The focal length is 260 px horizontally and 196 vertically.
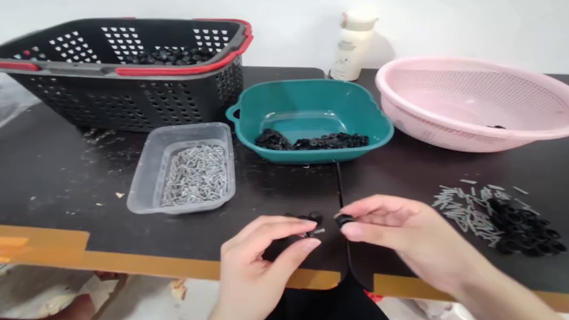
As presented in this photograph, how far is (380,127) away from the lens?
1.210 feet

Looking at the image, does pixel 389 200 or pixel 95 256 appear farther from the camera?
pixel 95 256

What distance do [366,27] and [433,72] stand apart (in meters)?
0.168

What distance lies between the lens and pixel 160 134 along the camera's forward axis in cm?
35.9

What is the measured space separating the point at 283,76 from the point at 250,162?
0.357 metres

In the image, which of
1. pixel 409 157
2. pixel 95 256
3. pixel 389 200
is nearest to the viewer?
pixel 389 200

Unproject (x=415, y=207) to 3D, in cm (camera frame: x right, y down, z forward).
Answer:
(12.2, 5.7, 25.5)

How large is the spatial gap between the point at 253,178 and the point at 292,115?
0.171m

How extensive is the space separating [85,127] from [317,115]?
430 mm

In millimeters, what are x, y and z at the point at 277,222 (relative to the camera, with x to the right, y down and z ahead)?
(-7, 71, 239)

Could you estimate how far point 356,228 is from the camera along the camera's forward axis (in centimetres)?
24.1

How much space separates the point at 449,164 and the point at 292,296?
1.433ft

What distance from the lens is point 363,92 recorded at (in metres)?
0.395

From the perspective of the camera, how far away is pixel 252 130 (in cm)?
41.4

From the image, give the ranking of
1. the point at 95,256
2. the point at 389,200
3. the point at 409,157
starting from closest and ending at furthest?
the point at 389,200 → the point at 95,256 → the point at 409,157

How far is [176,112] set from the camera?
375 mm

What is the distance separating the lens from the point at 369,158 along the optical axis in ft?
1.613

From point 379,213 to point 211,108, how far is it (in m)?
0.295

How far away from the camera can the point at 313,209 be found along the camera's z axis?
0.340 m

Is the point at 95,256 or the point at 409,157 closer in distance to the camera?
the point at 95,256

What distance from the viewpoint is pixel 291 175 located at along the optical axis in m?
0.382

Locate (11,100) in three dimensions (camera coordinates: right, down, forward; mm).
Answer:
(-532, -154, 460)
